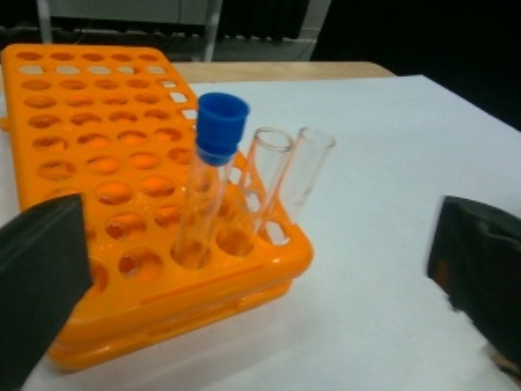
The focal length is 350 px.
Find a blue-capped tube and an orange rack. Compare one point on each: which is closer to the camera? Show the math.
Blue-capped tube: at (223, 109), depth ≈ 11.2 cm
Orange rack: at (98, 123), depth ≈ 22.2 cm
Depths: 11.2 < 22.2
Closer to the camera: blue-capped tube
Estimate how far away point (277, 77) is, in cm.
50.3
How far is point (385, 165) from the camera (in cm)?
34.6
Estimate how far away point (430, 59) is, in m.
1.048
